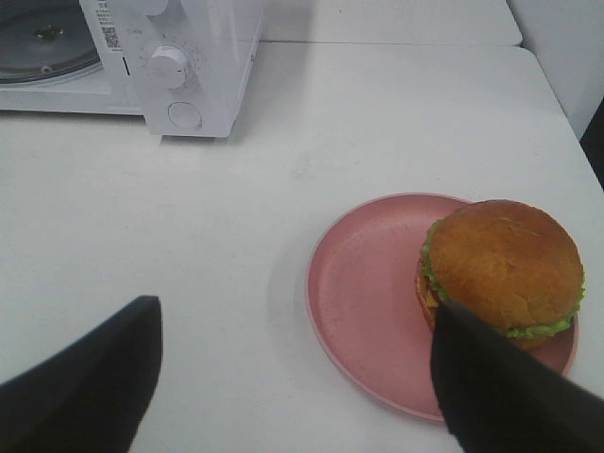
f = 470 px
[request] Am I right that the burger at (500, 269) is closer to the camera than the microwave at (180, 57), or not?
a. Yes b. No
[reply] a
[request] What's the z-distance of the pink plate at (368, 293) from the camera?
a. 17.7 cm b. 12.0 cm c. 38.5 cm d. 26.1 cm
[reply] c
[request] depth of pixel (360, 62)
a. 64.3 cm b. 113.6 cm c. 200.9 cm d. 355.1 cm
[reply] a
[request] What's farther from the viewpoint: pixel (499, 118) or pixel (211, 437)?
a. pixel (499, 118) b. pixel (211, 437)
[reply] a
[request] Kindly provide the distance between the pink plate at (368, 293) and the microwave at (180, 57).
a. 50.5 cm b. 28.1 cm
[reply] b
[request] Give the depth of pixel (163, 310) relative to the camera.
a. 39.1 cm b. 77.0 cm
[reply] a
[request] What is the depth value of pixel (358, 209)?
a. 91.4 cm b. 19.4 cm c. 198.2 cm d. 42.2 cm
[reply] d
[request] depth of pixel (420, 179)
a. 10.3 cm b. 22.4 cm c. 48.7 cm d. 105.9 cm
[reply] c
